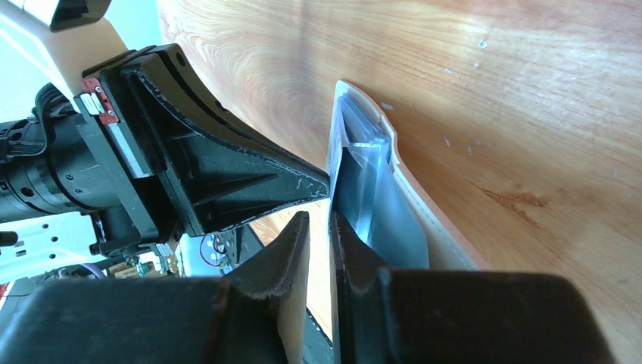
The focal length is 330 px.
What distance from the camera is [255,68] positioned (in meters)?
0.278

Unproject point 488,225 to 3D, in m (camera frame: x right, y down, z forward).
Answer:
(0.070, 0.019, 0.133)

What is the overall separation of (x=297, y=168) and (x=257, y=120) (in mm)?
129

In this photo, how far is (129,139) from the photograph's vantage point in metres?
0.145

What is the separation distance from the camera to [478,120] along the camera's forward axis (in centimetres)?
12.7

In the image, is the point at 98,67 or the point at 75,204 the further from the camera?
the point at 75,204

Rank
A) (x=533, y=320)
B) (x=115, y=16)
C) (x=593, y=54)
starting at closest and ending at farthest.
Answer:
(x=533, y=320)
(x=593, y=54)
(x=115, y=16)

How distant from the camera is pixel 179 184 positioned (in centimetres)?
16.7

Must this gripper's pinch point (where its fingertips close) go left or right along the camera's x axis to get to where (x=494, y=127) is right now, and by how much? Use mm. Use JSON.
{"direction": "right", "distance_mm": 73}

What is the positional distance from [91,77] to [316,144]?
13.3cm

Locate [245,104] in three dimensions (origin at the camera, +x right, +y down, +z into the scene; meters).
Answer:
(-0.069, -0.073, 0.312)

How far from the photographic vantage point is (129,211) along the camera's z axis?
164mm

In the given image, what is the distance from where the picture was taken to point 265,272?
0.079m

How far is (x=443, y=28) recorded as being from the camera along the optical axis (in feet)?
0.425

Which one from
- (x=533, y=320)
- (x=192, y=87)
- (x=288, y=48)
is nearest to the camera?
(x=533, y=320)

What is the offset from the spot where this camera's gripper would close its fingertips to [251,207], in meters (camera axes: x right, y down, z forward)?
(-0.034, -0.001, 0.049)

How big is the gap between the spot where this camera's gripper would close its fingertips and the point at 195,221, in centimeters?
7.0

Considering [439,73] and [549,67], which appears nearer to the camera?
[549,67]

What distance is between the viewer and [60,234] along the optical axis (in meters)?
0.349

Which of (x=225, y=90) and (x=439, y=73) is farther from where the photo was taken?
(x=225, y=90)

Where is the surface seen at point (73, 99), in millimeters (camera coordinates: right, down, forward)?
(-102, -34, 135)

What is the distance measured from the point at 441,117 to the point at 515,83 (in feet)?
0.106

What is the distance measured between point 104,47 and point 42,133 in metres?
0.056

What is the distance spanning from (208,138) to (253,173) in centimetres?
3.5

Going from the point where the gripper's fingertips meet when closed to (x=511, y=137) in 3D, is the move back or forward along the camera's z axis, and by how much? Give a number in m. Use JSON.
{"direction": "back", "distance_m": 0.032}

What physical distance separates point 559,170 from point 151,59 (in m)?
0.169

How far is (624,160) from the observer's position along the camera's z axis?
3.67 inches
